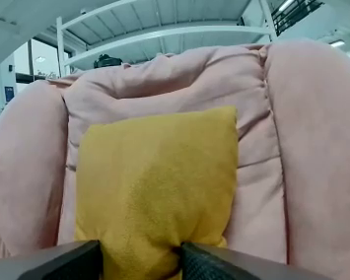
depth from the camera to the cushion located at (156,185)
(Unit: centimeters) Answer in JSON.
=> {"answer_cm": 8.8}
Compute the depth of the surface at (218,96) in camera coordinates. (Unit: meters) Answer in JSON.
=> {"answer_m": 0.217}
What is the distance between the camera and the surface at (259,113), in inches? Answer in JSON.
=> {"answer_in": 8.7}
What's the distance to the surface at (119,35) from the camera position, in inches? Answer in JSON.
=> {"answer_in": 67.3}
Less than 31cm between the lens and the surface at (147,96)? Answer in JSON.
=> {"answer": true}
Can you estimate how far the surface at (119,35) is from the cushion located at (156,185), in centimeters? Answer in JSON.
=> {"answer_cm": 223.9}
